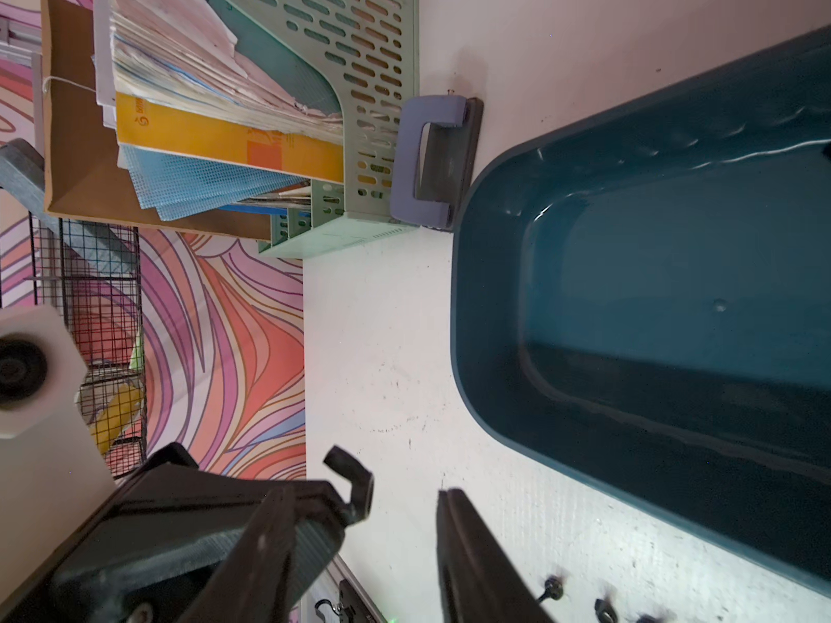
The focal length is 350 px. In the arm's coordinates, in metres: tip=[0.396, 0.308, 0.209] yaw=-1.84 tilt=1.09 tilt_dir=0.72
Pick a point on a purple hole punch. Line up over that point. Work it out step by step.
Purple hole punch: pixel (436, 162)
Going straight down, the gripper lands at: (666, 417)
Offset right in the image ≈ -0.165 m
Offset up in the image ≈ 0.194 m
Image right, in the arm's axes = (cos(yaw), sin(yaw)) = (cos(-1.84), sin(-1.84)) = (-0.266, -0.964)
Image up, in the arm's axes = (-sin(yaw), cos(yaw)) = (0.964, -0.266)
Move = offset right × image right + offset up × image up = -0.165 × (-0.266, -0.964) + 0.194 × (0.964, -0.266) = (0.231, 0.107) m
New position = tip + move = (0.396, 0.308) + (0.231, 0.107) = (0.627, 0.415) m
Length of the move = √(0.231² + 0.107²) = 0.255 m
Lined up to begin with (within 0.02 m)? 0.255 ≥ 0.02, so no
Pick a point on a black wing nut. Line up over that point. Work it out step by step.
Black wing nut: pixel (358, 480)
Going straight down, the gripper lands at: (666, 417)
Offset right in the image ≈ -0.023 m
Offset up in the image ≈ -0.002 m
Image right, in the arm's axes = (cos(yaw), sin(yaw)) = (cos(-1.84), sin(-1.84)) = (-0.266, -0.964)
Image up, in the arm's axes = (-sin(yaw), cos(yaw)) = (0.964, -0.266)
Move = offset right × image right + offset up × image up = -0.023 × (-0.266, -0.964) + (-0.002) × (0.964, -0.266) = (0.004, 0.023) m
New position = tip + move = (0.396, 0.308) + (0.004, 0.023) = (0.400, 0.331) m
Length of the move = √(0.004² + 0.023²) = 0.023 m
Lined up to begin with (within 0.02 m)? 0.023 ≥ 0.02, so no
